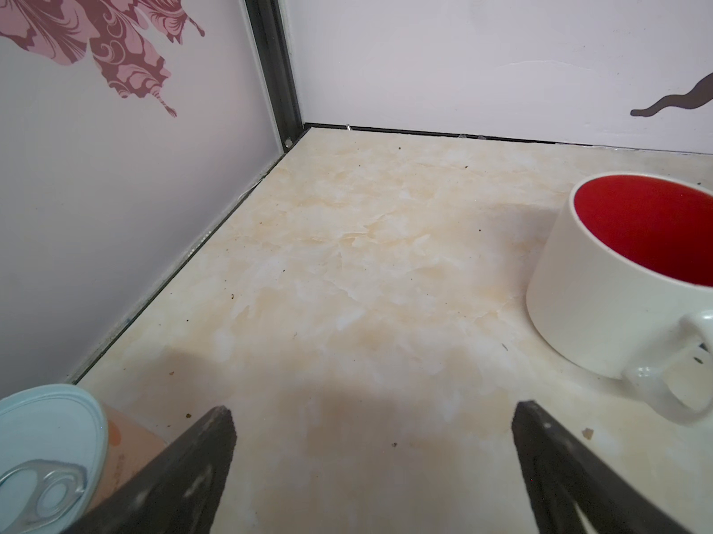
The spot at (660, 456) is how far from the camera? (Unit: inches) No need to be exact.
approx. 6 in

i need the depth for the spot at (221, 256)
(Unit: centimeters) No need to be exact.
approx. 27 cm

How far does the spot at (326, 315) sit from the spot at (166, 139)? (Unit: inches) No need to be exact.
approx. 10 in

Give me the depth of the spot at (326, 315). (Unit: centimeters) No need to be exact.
approx. 22 cm

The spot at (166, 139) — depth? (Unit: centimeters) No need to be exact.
approx. 30 cm

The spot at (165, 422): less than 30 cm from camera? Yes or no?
yes

